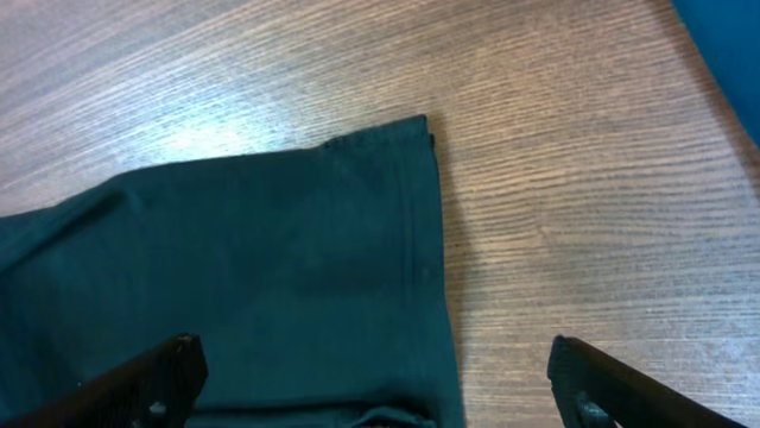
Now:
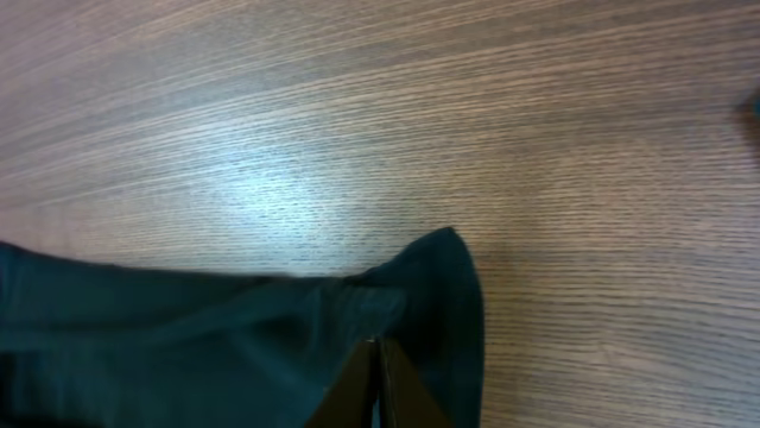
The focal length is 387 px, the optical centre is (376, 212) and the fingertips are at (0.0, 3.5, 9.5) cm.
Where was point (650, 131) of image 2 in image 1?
[555, 5]
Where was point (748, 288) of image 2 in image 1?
[662, 144]
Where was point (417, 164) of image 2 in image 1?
[338, 84]
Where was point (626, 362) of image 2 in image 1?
[562, 239]
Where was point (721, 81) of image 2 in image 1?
out of view
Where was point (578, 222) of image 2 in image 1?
[501, 112]
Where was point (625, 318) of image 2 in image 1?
[556, 197]
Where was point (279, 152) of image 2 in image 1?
[199, 99]
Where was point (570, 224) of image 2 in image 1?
[493, 115]
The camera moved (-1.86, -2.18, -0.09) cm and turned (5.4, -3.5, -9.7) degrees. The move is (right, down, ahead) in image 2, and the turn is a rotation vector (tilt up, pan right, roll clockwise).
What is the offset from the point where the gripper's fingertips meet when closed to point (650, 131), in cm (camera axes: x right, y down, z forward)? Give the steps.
Same point in image 1: (555, 5)
Lens distortion: small
With the camera's turn undone = (555, 5) rotated by (-5.4, 3.5, 9.7) degrees = (606, 78)
Shift in y = 78 − 131 = -53 px
Pixels from centre = 78 − 212 = -134 px
Depth = (focal length × move down − pixels from centre × move ahead) / shift = (387 × (-2.18) − (-134) × (-0.09)) / (-53) = (-843.66 − 12.06) / (-53) = -855.72 / (-53) = 16.1 cm
Right of the camera ≈ 11.5 cm
Down from the camera ≈ -3.5 cm
Offset = (right, down, depth) − fingertips = (11.5, -3.5, 16.1) − (0.0, 3.5, 9.5) = (11.5, -7.0, 6.6) cm
Is that point where the fingertips would close? no
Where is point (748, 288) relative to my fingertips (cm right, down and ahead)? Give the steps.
Same point in image 1: (662, 144)
Lens distortion: small
With the camera's turn undone = (662, 144) rotated by (-5.4, 3.5, 9.7) degrees = (703, 232)
Shift in y = 232 − 288 = -56 px
Pixels from centre = 232 − 212 = 20 px
Depth = (focal length × move down − pixels from centre × move ahead) / shift = (387 × (-2.18) − 20 × (-0.09)) / (-56) = (-843.66 − (-1.8)) / (-56) = -841.86 / (-56) = 15.0 cm
Right of the camera ≈ 14.6 cm
Down from the camera ≈ 3.0 cm
Offset = (right, down, depth) − fingertips = (14.6, 3.0, 15.0) − (0.0, 3.5, 9.5) = (14.6, -0.5, 5.5) cm
Is that point where the fingertips would close? no
